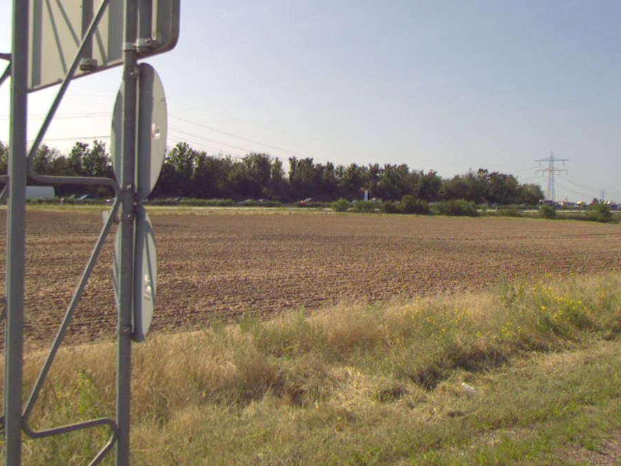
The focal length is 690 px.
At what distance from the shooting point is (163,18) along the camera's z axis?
114 inches

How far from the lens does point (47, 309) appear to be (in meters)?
10.3

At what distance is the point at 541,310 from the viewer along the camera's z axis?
8.76 metres

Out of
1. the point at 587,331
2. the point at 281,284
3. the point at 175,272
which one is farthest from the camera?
the point at 175,272

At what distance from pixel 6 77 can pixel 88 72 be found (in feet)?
5.24

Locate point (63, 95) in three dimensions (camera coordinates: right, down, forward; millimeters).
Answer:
(-1026, -546, 2782)

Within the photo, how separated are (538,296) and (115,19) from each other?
8.51m

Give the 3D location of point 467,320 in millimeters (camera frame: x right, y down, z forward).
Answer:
(1862, 1008, 8525)

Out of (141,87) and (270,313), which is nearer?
(141,87)

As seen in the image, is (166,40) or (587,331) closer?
(166,40)

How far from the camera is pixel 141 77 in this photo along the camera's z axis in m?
2.97

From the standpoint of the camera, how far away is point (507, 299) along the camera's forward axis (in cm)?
1012

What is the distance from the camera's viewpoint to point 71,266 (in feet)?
50.0

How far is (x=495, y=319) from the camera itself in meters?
8.69

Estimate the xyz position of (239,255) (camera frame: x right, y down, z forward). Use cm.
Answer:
(-210, 62, 2008)

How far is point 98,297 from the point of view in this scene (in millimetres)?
11394

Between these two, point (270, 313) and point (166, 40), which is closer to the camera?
point (166, 40)

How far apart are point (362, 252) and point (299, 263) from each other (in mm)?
5658

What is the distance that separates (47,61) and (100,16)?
2.42 feet

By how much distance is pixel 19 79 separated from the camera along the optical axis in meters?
4.13

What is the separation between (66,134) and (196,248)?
18.6 metres

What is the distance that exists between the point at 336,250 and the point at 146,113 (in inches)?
828

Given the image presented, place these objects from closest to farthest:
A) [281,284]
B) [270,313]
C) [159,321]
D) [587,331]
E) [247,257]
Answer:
1. [587,331]
2. [159,321]
3. [270,313]
4. [281,284]
5. [247,257]
